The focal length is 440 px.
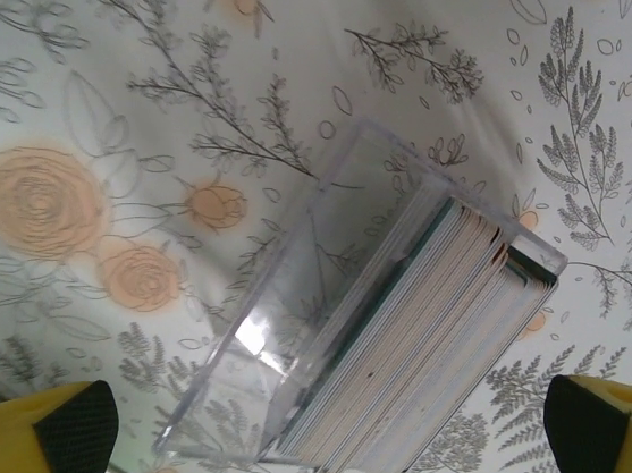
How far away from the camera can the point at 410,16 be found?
149 millimetres

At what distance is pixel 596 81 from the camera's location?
176mm

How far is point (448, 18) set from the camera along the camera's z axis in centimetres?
15.2

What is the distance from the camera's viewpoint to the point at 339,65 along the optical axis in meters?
0.15

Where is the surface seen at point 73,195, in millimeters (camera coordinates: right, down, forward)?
(-81, -14, 147)

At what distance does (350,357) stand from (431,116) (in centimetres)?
9.7

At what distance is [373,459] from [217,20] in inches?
5.87

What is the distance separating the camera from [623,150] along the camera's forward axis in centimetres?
19.2

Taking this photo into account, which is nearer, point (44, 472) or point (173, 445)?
point (44, 472)

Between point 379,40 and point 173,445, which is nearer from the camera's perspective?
point 379,40

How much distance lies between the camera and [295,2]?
140 millimetres

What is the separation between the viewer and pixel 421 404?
0.458ft

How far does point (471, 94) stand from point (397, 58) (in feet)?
0.11

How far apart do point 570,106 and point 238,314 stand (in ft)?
0.52

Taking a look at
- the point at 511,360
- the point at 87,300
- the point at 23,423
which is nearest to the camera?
the point at 23,423

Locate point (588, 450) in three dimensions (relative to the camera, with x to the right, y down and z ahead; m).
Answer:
(0.049, 0.039, 0.079)

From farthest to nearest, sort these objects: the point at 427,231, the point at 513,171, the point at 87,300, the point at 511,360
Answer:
the point at 511,360 → the point at 513,171 → the point at 87,300 → the point at 427,231

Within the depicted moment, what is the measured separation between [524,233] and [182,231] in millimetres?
147

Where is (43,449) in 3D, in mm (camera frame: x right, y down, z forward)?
(-45, 35, 73)

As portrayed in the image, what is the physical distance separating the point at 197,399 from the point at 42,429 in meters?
0.12

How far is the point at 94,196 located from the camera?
0.15 metres

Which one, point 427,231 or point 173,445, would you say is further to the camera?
point 173,445

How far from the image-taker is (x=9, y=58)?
5.06 inches
